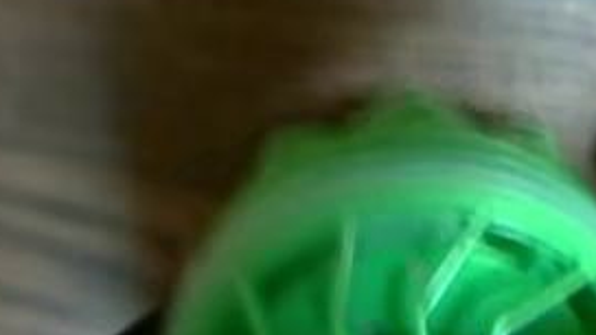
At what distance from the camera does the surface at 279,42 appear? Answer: about 8.4 centimetres
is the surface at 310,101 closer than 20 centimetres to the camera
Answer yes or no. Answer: yes
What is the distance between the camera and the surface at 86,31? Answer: about 8.7 centimetres
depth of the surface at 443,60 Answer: about 8.3 centimetres
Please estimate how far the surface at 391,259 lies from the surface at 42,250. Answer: about 5.3 centimetres
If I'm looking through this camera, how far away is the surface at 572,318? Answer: about 6.7 centimetres
